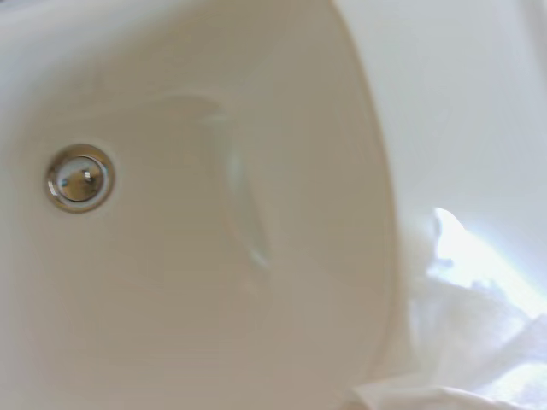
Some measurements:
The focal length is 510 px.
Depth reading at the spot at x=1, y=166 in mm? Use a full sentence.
Seen from the camera, the spot at x=1, y=166 lies at a depth of 385 mm.
